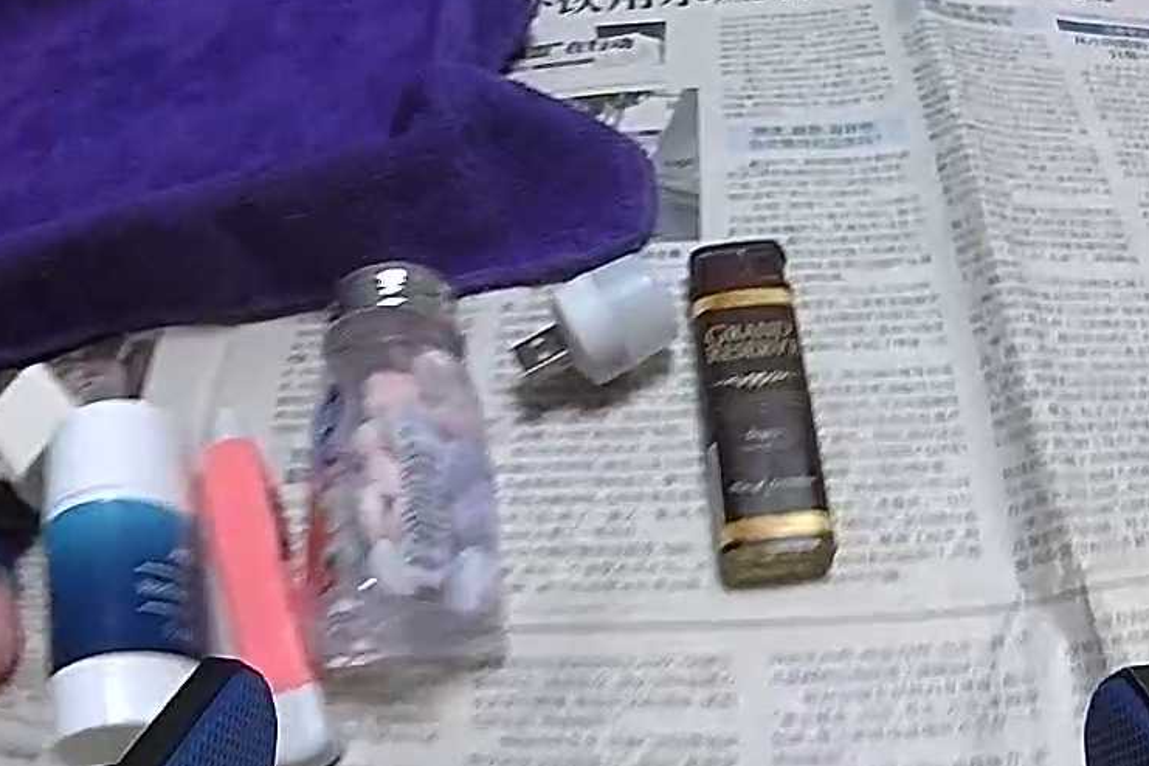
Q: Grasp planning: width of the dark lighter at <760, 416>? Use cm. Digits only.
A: 2.3
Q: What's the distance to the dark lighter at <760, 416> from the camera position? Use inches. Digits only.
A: 7.6
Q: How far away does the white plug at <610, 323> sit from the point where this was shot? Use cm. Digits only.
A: 19.8
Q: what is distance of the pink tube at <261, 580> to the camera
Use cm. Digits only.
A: 18.1
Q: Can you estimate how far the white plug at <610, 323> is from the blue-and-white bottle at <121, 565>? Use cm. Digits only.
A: 11.2
